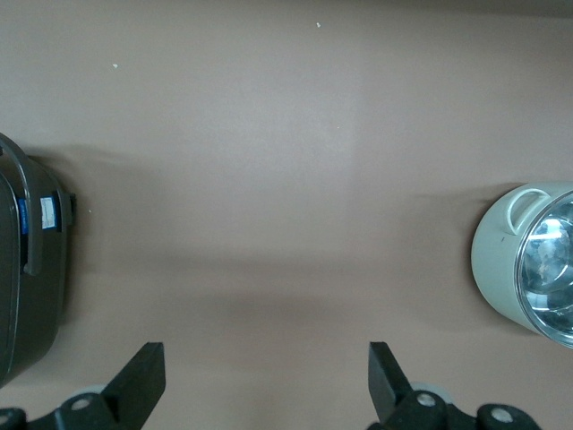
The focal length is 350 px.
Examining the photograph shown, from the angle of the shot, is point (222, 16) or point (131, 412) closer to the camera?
point (131, 412)

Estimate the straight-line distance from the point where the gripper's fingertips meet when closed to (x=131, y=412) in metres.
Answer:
0.06

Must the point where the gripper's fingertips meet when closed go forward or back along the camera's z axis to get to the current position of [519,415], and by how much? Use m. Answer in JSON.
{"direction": "back", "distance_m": 0.072}

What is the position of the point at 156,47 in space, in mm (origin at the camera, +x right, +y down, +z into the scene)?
(-218, -281, 564)

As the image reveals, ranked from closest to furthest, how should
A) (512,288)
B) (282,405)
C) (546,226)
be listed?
(512,288) < (546,226) < (282,405)

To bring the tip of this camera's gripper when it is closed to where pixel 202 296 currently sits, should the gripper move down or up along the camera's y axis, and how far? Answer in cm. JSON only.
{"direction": "down", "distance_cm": 7.4}

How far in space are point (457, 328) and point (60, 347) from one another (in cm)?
71.0

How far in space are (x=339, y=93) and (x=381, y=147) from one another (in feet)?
0.38

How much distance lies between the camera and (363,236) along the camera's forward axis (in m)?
0.60

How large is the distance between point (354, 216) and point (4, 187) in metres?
0.51

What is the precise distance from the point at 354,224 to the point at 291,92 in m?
0.25

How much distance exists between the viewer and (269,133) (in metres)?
0.58

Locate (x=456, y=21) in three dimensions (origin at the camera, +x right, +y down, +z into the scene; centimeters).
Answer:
(27.6, -32.8, 57.0)

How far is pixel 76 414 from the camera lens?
9.9 cm

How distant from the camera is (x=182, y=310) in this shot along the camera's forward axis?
60.7cm

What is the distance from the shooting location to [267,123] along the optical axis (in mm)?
579

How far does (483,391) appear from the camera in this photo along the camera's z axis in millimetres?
633

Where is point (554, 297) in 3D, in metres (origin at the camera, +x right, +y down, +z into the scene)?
(0.424, 0.126, 0.550)

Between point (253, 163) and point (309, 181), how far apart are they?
0.323 feet

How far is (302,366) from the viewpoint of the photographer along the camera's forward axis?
2.040 feet

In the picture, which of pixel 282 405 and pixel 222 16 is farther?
pixel 282 405

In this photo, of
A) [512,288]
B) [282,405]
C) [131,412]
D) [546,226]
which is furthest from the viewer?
[282,405]

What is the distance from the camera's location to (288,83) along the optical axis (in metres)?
0.57

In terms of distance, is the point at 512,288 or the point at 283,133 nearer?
the point at 512,288

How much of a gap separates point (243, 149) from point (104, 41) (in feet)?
0.93

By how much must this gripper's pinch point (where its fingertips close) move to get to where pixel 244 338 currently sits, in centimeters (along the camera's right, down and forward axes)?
(-6.9, 14.9, 45.0)

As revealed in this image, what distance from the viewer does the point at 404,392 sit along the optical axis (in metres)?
0.11
